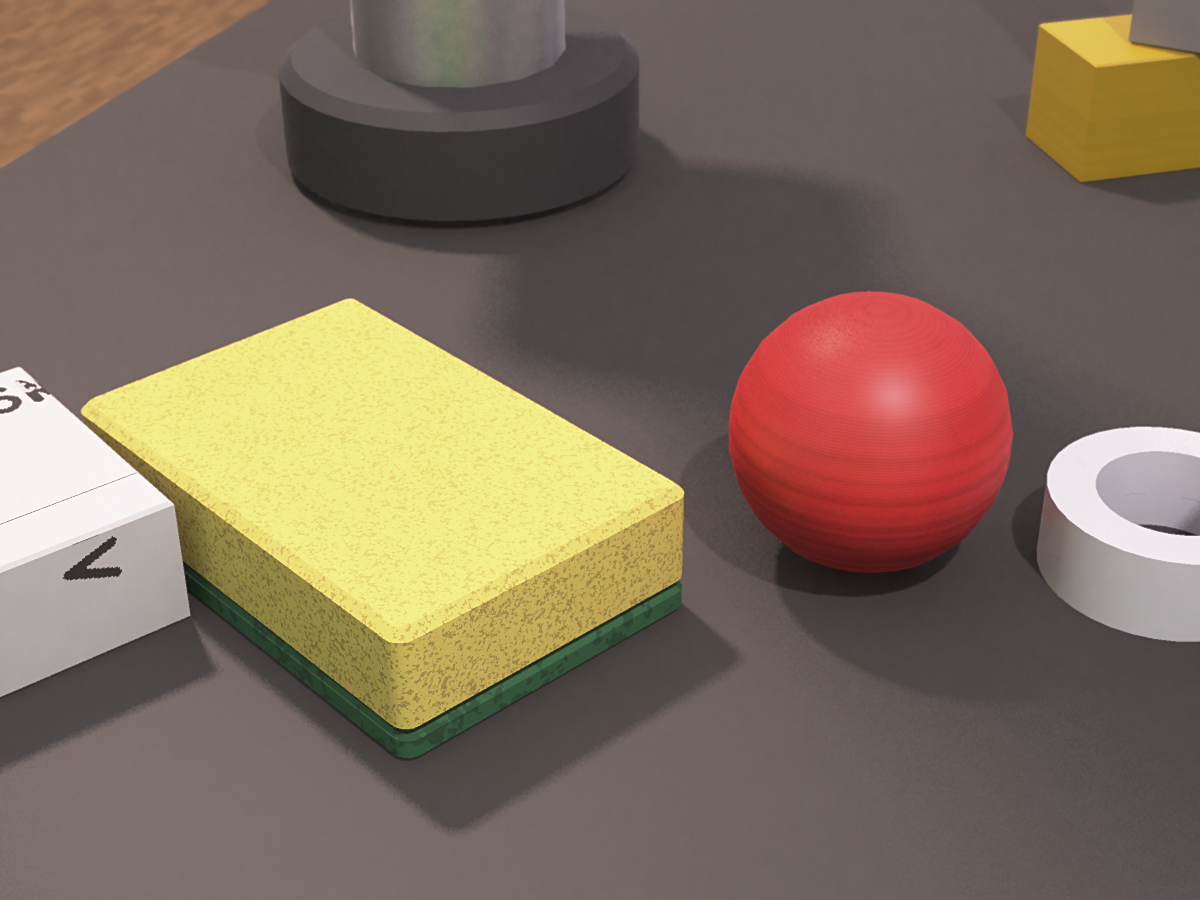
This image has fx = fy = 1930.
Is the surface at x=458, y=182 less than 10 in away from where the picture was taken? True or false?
false

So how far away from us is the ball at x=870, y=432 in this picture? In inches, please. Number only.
14.7

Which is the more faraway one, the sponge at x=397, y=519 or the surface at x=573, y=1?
surface at x=573, y=1

